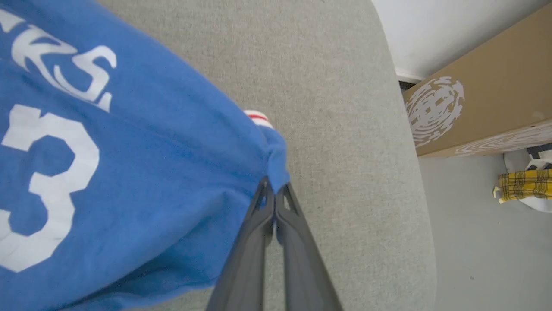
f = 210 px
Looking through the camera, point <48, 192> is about 113 mm away.
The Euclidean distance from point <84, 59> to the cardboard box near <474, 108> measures 772 mm.
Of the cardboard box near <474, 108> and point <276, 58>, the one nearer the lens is point <276, 58>.
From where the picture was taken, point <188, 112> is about 130 mm away.
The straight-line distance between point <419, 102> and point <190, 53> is 750 mm.
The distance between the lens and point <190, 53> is 172 mm.
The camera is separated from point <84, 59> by 128 mm.
